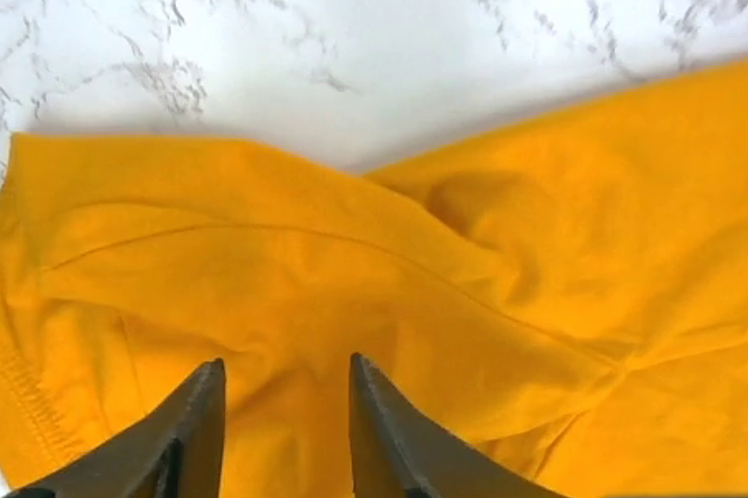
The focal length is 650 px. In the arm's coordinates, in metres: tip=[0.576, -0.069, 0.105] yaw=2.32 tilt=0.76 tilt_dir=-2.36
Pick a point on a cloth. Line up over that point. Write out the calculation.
Cloth: at (576, 281)
Going straight down, the gripper lands at: (293, 319)
Gap right in the picture ≈ 0.099 m
Gap up in the picture ≈ 0.013 m
Picture right, in the arm's axes = (cos(yaw), sin(yaw)) = (cos(2.32), sin(2.32)) = (-0.681, 0.732)
Picture up, in the arm's axes = (-sin(yaw), cos(yaw)) = (-0.732, -0.681)
Move = gap right · picture right + gap up · picture up = 0.099 · (-0.681, 0.732) + 0.013 · (-0.732, -0.681) = (-0.077, 0.064) m
Target = tip + move = (0.576, -0.069) + (-0.077, 0.064) = (0.499, -0.005) m
Length of the move = √((-0.077)² + 0.064²) = 0.100 m
Lined up before moving (within 0.02 m)? 0.100 ≥ 0.02, so no
